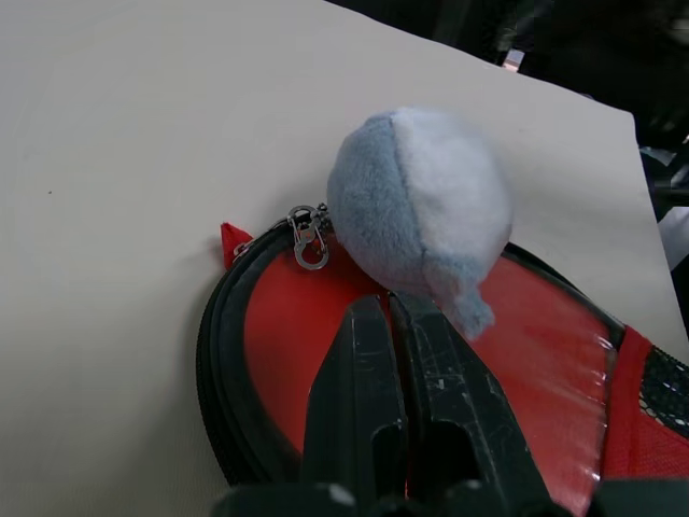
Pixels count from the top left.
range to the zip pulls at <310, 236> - 0.177 meters
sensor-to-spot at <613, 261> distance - 0.286 meters
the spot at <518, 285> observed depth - 0.206 meters
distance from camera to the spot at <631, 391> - 0.170 meters
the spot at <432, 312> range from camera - 0.082 meters
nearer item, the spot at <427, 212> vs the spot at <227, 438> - The spot at <227, 438>
